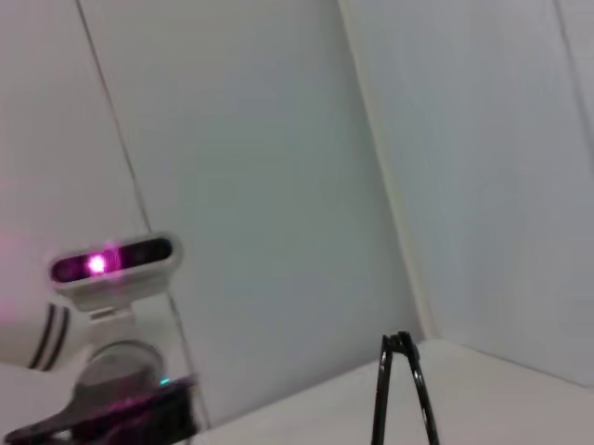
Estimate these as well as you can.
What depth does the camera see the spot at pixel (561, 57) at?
521 mm

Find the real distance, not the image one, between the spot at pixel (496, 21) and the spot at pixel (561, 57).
86 mm

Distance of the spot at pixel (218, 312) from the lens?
772 mm

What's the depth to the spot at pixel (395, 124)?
802 mm

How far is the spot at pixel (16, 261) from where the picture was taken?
679 mm

